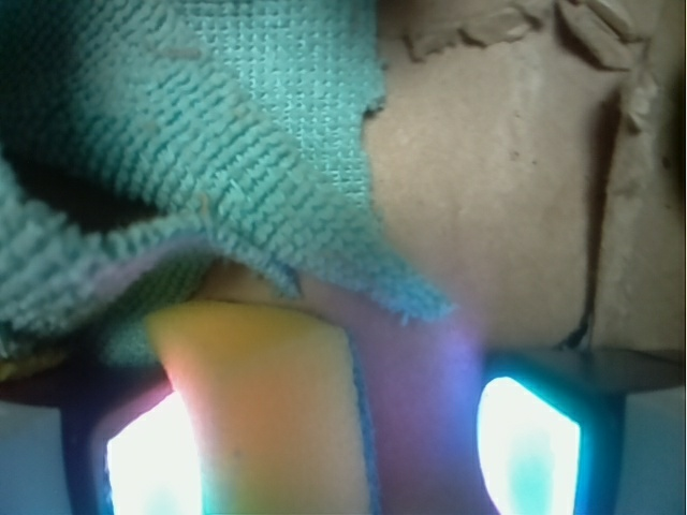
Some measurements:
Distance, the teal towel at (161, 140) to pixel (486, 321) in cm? 6.0 cm
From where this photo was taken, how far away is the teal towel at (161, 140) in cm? 5.1 cm
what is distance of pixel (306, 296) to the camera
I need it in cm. 6.2 cm
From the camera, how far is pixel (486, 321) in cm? 6.0 cm
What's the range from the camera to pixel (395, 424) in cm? 6.5 cm
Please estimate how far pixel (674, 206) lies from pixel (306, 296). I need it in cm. 6.7 cm
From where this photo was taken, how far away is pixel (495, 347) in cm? 6.1 cm
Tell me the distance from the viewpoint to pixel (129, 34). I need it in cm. 4.9 cm
